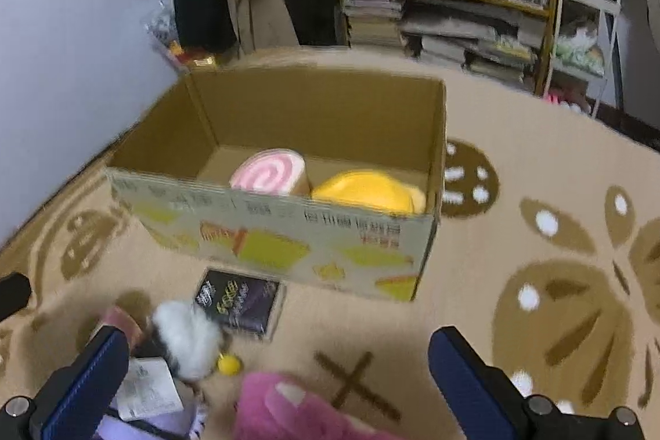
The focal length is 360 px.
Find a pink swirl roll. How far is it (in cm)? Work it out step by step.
Location: (269, 177)
Edges: (238, 167), (303, 174)
Span in the image = √((303 − 238)² + (174 − 167)²) = 65 px
Real span ≈ 5.7 cm
Depth = focal length × real span ÷ span in the image = 360 × 5.7 ÷ 65 = 31.6 cm
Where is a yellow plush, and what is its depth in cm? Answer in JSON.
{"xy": [367, 188], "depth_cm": 27.5}
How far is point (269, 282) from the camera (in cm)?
27.3
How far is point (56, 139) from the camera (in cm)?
102.3
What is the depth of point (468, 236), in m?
0.284
